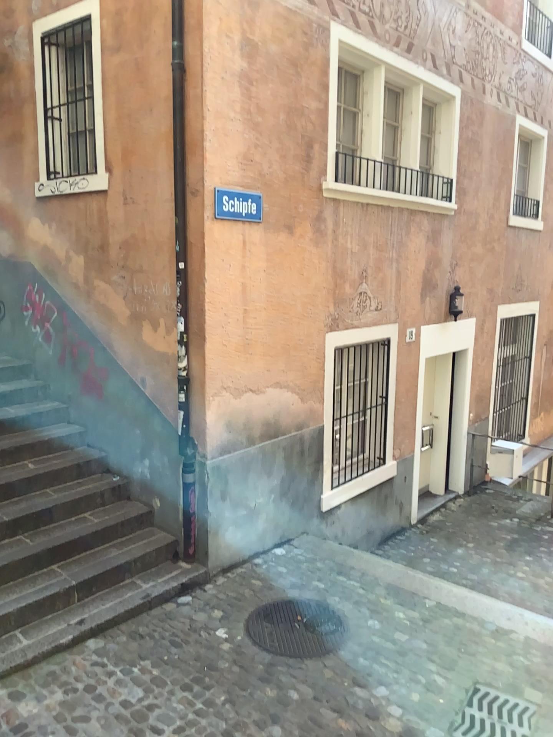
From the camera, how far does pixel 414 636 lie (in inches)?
161

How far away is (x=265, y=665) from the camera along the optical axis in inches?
148

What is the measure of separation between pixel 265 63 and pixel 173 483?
131 inches

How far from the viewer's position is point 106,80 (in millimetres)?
4723

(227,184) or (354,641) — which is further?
(227,184)

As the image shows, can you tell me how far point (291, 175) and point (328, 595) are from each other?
3291 mm

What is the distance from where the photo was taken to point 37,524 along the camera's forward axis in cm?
456

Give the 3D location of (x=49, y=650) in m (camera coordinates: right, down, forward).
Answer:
(-1.41, 1.76, 3.78)

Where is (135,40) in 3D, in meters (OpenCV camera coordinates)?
(-1.06, -2.43, 4.55)

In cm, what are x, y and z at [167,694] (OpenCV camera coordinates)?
(-63, 186, 347)

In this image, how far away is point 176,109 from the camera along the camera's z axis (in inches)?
167

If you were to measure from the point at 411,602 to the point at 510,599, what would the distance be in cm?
76

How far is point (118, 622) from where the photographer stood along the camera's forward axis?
414cm

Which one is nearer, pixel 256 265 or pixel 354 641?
pixel 354 641

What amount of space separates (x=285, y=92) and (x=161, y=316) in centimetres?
200

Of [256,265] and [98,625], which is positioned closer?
[98,625]

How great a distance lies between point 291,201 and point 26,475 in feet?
10.1

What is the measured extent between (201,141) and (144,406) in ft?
6.87

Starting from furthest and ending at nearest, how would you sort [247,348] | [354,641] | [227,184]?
[247,348] → [227,184] → [354,641]

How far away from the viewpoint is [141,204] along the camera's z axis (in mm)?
4676

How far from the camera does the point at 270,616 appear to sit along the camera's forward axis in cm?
428

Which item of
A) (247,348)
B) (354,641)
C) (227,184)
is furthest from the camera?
(247,348)

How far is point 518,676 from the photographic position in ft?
12.3
